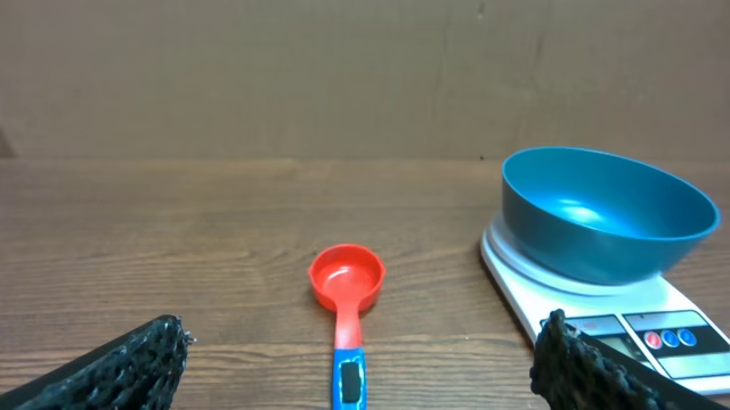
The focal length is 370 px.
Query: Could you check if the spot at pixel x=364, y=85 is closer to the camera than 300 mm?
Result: no
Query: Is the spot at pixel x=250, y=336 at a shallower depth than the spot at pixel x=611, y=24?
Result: yes
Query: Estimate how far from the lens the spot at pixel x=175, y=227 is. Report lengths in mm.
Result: 429 mm
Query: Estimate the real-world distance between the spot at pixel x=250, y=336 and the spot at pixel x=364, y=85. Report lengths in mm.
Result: 402 mm
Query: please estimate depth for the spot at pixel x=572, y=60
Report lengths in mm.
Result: 567 mm
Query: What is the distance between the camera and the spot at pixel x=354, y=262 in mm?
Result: 353 mm
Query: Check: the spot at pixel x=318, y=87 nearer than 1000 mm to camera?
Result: yes
